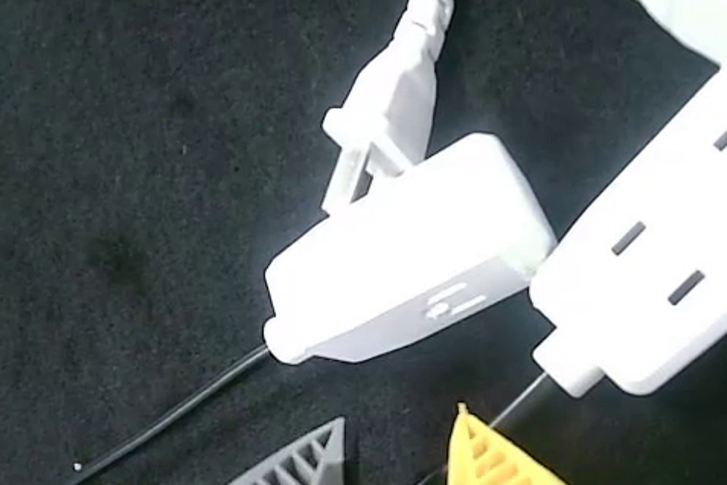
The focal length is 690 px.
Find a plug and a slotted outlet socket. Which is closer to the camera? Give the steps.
Plug: at (380, 113), depth ≈ 13.2 cm
Slotted outlet socket: at (707, 250), depth ≈ 11.0 cm
Depths: 11.0 < 13.2
Closer to the camera: slotted outlet socket
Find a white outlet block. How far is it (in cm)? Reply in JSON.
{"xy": [410, 250], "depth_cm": 11.9}
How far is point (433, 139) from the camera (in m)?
0.146
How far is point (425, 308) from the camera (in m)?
0.127
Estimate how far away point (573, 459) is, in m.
0.132
